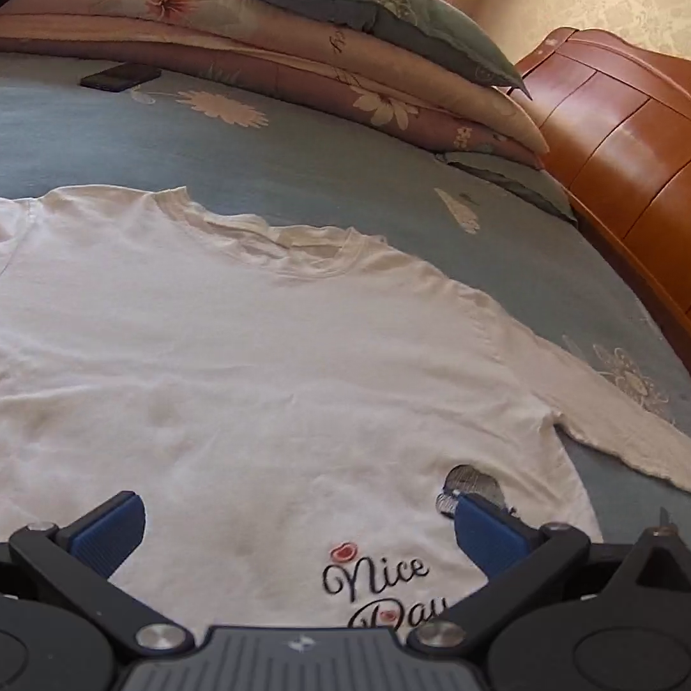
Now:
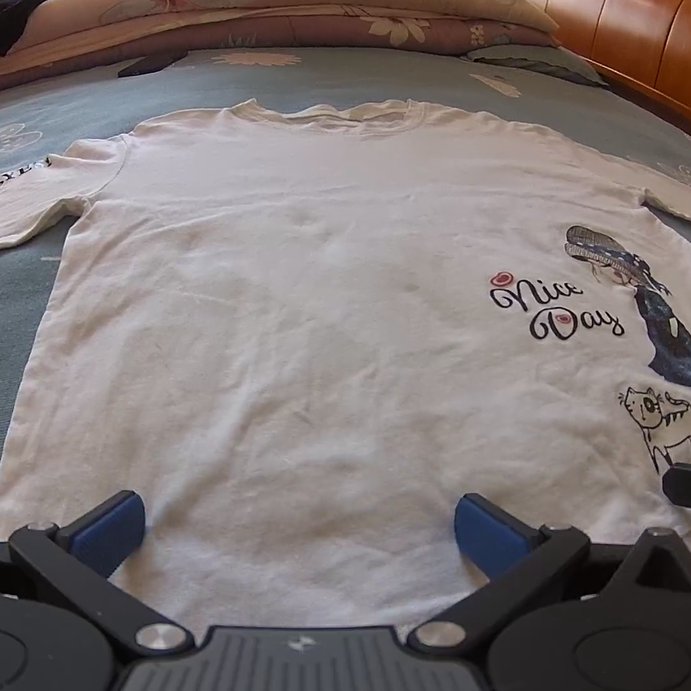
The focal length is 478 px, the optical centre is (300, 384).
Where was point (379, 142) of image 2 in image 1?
[293, 293]
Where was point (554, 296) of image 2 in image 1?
[391, 581]
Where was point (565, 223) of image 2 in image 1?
[452, 459]
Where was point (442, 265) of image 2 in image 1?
[288, 523]
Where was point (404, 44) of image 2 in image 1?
[384, 126]
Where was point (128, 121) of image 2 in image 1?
[48, 173]
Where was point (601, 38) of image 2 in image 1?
[588, 172]
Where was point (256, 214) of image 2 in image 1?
[116, 397]
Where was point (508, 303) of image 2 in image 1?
[337, 587]
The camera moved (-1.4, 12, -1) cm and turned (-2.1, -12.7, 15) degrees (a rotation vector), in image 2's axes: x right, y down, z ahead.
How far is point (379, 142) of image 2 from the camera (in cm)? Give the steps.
In image 1: (293, 293)
Lens distortion: too large to triangulate
Depth ≈ 37.7 cm
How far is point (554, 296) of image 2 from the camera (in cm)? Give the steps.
In image 1: (391, 581)
Lens distortion: too large to triangulate
Depth ≈ 22.9 cm
